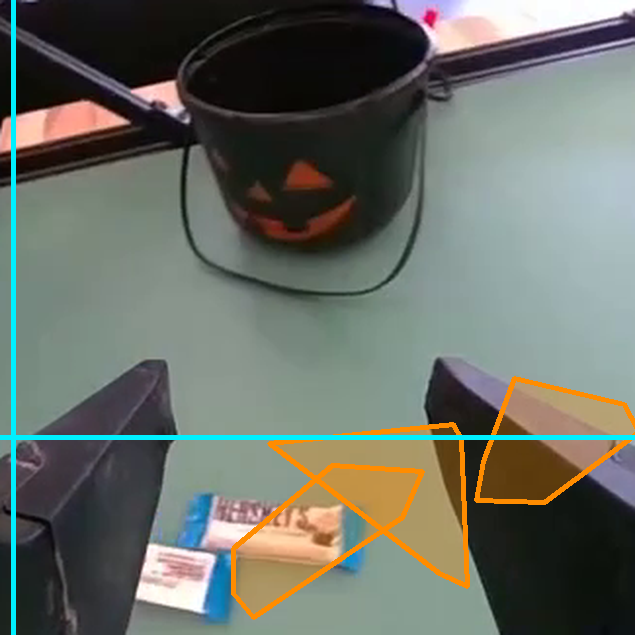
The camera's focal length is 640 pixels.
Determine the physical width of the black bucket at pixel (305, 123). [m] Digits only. 0.152
